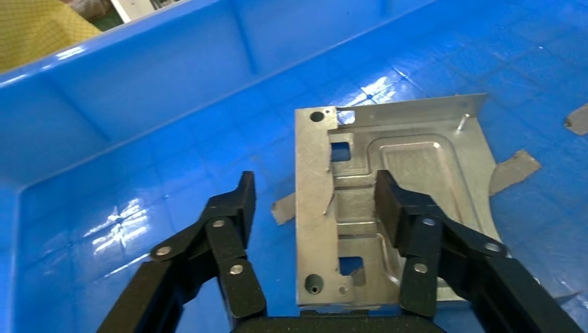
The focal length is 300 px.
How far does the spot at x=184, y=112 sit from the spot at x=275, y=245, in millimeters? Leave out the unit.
156
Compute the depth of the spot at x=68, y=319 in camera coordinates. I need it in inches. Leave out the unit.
7.5
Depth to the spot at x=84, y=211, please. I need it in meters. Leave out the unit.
0.237
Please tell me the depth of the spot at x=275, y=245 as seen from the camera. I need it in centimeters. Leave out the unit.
19.9
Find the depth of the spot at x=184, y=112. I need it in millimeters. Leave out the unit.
276
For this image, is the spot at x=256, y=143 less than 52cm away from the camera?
yes
